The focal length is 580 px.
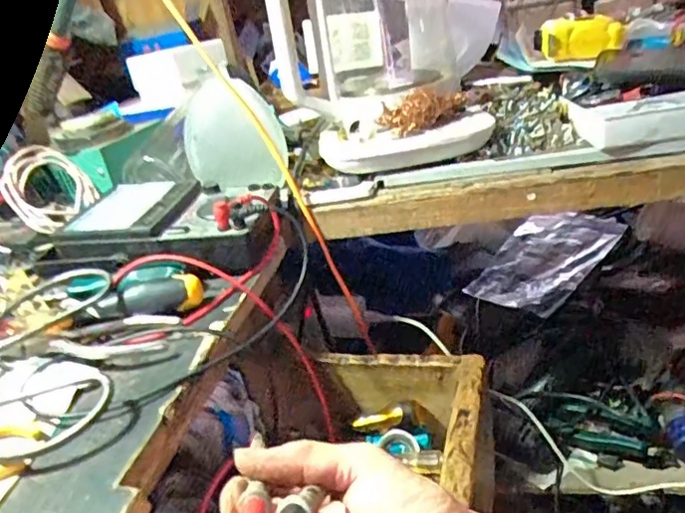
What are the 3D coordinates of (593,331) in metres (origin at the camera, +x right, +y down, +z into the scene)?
(0.330, 0.099, 0.763)

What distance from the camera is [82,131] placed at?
0.592 metres

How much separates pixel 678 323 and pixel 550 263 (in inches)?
7.11

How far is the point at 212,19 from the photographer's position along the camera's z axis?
0.976 m

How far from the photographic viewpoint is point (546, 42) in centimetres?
58.7

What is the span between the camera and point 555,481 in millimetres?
677

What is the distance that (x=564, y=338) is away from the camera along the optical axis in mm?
773

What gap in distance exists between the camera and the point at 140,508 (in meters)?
0.282

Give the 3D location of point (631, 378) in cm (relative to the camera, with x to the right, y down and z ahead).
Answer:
(36.2, 15.3, 72.9)

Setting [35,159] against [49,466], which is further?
[35,159]

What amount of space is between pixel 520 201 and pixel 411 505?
0.991 ft

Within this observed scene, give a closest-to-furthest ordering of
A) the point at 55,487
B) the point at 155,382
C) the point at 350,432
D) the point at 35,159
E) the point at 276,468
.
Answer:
the point at 276,468 → the point at 55,487 → the point at 155,382 → the point at 350,432 → the point at 35,159

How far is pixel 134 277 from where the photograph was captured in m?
0.440

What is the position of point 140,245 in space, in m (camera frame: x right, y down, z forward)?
(-0.159, -0.009, 0.457)

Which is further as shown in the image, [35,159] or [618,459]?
[618,459]

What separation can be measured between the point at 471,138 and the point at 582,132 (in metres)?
0.096

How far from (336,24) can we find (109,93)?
40.9 centimetres

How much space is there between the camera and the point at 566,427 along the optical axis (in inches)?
27.38

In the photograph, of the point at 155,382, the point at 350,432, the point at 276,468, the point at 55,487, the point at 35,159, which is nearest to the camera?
the point at 276,468

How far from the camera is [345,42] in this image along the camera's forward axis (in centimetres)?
70.4

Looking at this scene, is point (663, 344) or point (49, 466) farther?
point (663, 344)

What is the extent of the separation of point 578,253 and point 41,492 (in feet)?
2.415

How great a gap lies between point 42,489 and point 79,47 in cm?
74.9
